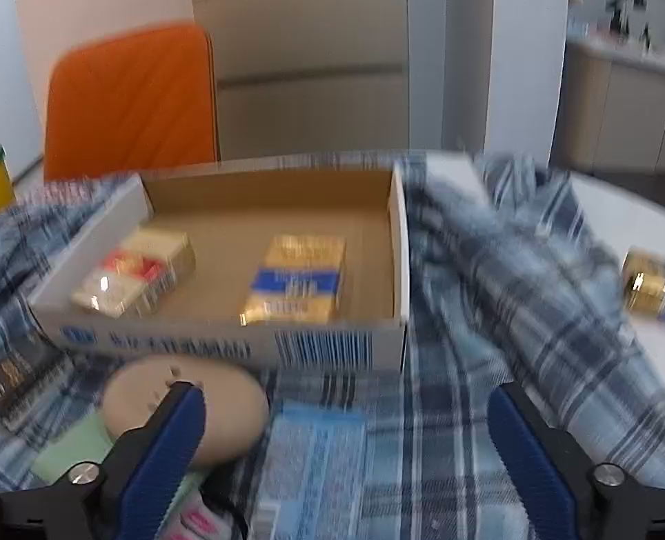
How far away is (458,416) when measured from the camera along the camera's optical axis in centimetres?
19.2

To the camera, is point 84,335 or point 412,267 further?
point 412,267

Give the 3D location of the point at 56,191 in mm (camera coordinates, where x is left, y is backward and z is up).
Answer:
(329, -421, 93)

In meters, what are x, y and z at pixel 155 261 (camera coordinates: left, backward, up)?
(0.125, -0.282, 0.006)

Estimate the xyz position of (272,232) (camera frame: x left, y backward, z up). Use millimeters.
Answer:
(49, -343, 31)

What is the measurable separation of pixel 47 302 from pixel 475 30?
1280 mm

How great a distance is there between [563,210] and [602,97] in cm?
107.1

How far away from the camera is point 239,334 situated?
21.2 centimetres

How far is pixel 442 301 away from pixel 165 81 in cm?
47.8

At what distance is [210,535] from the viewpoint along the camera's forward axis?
0.149 metres

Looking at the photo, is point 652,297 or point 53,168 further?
point 53,168

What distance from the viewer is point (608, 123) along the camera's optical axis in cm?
109.7

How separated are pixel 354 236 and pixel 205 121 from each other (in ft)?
1.019

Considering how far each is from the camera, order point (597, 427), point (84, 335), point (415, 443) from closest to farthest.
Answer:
point (597, 427), point (415, 443), point (84, 335)

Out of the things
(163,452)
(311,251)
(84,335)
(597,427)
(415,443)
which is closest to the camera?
(163,452)

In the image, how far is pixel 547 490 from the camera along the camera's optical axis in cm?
6.9

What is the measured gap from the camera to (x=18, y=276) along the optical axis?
0.302 metres

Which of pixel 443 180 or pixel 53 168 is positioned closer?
pixel 443 180

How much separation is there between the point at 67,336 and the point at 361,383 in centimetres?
19.0

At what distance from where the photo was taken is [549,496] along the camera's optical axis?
0.222 feet

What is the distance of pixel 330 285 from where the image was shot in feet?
0.837

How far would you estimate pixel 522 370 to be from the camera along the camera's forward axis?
0.665 ft

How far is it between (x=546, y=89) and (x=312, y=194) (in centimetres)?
104.9
